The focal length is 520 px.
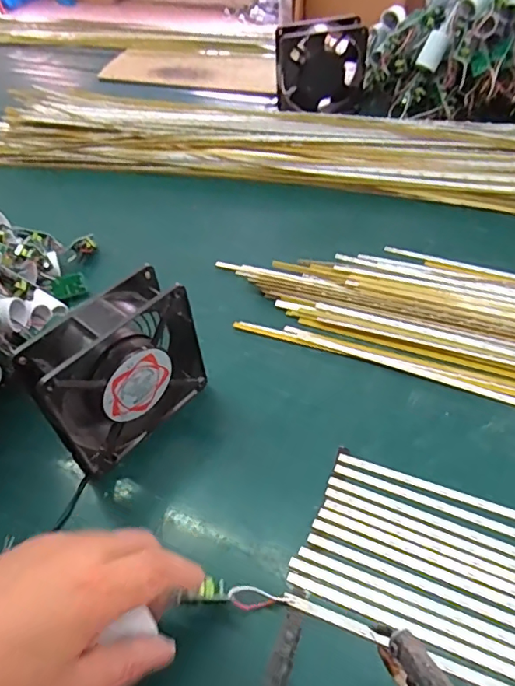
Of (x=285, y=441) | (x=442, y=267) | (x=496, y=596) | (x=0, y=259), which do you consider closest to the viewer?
(x=496, y=596)

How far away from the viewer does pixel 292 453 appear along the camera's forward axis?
1.313ft

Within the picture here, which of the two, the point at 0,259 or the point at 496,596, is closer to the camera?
the point at 496,596

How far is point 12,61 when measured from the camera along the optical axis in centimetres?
98.8

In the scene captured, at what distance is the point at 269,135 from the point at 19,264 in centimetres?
36.7

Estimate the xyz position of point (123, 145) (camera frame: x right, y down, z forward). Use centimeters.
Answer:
(-18.4, -27.0, 70.7)

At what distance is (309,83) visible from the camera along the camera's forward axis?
2.412 feet

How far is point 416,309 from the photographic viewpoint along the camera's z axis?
1.549ft

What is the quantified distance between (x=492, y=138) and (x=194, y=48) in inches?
25.32

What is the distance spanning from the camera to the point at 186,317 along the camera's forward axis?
0.39 metres

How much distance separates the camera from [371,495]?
372 millimetres

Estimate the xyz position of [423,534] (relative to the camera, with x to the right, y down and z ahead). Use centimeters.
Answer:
(11.3, 13.0, 35.1)

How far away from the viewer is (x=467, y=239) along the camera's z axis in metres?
0.56

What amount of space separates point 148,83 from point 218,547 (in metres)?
0.85

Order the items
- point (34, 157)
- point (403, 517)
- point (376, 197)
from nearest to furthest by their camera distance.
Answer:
point (403, 517) → point (376, 197) → point (34, 157)

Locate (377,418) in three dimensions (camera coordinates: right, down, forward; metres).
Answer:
(0.096, 0.060, 0.414)

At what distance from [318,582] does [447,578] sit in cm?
8.2

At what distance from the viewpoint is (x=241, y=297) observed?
1.704ft

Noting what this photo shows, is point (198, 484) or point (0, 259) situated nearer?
point (198, 484)

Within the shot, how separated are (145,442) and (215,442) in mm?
57

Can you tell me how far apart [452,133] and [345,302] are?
0.32 m

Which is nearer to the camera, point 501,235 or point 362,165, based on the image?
point 501,235

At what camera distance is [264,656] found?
31.7cm
